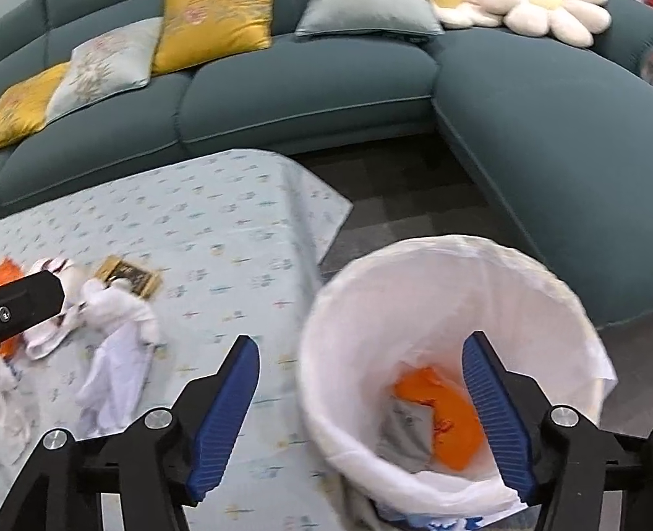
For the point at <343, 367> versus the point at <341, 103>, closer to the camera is the point at <343, 367>.
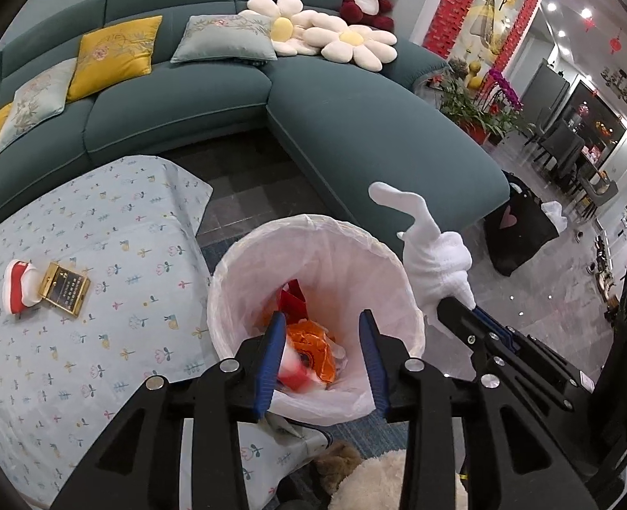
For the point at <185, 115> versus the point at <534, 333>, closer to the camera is the point at <185, 115>.
